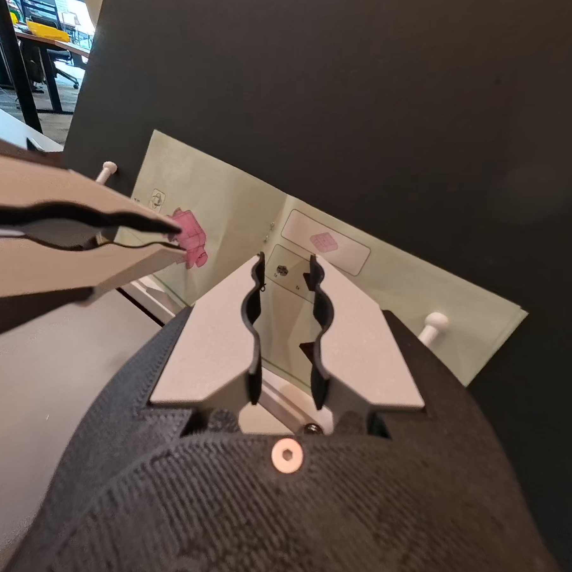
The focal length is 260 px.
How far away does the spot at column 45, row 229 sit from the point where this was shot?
141 millimeters
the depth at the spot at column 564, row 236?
121 millimeters
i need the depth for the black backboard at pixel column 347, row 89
137 millimeters
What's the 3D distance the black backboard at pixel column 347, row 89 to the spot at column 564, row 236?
132 millimeters
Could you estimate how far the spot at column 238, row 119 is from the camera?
156 millimeters
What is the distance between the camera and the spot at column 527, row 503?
148 millimeters
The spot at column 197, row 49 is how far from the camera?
157 millimeters
